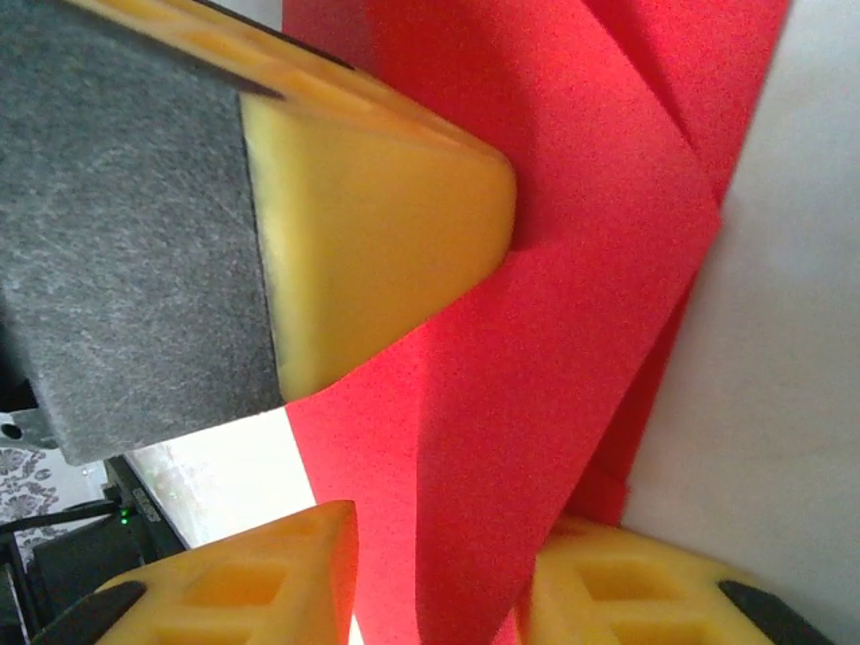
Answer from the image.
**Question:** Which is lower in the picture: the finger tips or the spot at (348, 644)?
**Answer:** The spot at (348, 644)

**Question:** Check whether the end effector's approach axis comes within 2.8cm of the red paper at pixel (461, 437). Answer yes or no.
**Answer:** Yes

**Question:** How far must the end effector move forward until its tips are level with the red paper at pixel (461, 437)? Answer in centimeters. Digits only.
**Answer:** 0.5

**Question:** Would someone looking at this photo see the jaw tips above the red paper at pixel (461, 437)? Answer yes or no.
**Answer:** No

